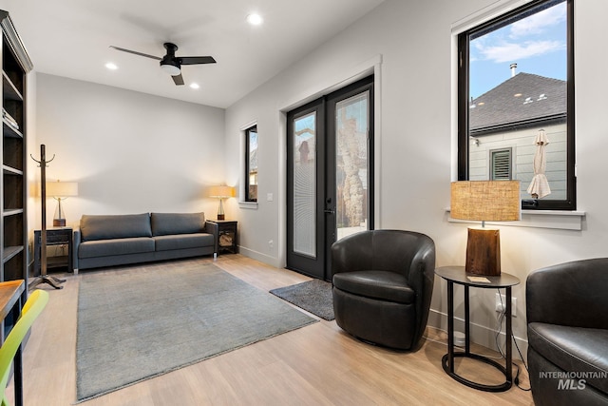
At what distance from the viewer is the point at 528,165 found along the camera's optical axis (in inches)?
80.1

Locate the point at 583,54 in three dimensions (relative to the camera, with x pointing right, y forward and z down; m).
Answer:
(1.65, 1.74, -0.88)

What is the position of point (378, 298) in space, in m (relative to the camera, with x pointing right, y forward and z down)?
(0.53, 2.10, 0.68)

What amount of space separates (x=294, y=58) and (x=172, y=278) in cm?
346

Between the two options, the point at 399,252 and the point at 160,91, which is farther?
the point at 160,91

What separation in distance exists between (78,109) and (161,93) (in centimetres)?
134

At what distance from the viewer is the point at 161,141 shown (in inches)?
223

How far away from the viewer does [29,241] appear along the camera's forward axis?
4.22m

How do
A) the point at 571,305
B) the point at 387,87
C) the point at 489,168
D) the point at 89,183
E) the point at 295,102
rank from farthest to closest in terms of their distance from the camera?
1. the point at 89,183
2. the point at 295,102
3. the point at 387,87
4. the point at 489,168
5. the point at 571,305

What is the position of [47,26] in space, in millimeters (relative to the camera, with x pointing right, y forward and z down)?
(-2859, 3297, -1974)

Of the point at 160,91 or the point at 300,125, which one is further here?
the point at 160,91

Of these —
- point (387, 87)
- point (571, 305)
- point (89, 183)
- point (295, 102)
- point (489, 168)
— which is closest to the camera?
point (571, 305)

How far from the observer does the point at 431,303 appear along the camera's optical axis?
2.53 m

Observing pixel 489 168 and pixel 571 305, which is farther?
pixel 489 168

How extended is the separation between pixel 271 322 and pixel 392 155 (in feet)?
6.23

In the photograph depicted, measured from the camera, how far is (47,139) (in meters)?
4.64

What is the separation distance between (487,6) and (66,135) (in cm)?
583

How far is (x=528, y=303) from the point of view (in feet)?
5.15

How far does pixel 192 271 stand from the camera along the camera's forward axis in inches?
173

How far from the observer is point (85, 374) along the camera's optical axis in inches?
72.5

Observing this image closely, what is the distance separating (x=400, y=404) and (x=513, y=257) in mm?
1267

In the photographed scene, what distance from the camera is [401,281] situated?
2.13 meters

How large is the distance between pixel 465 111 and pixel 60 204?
18.7 feet
